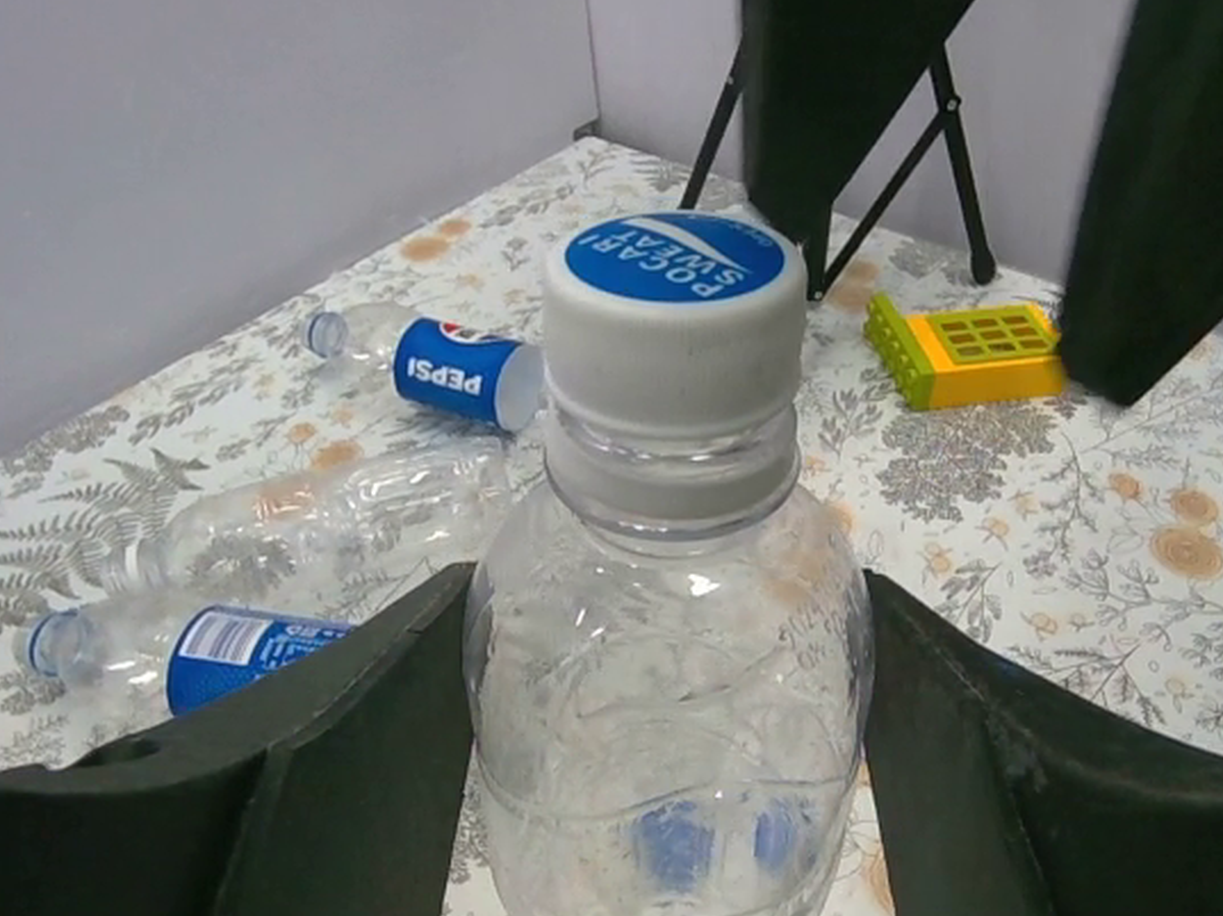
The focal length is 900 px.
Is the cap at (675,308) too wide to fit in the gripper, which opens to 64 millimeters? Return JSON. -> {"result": false}
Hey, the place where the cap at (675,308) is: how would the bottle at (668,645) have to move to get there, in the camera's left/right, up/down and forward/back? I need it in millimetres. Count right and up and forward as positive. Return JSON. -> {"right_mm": 1, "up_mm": 37, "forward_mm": -21}
